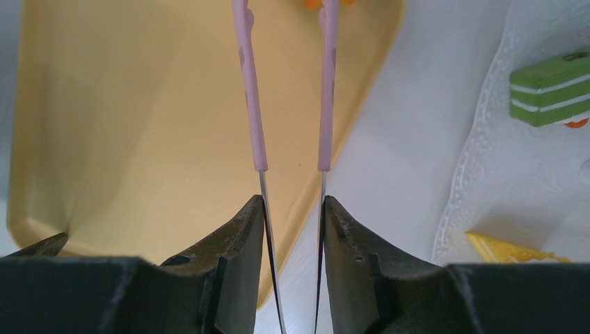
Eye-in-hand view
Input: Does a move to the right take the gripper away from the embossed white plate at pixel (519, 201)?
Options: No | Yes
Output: No
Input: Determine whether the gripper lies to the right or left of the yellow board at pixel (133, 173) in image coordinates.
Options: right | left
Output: right
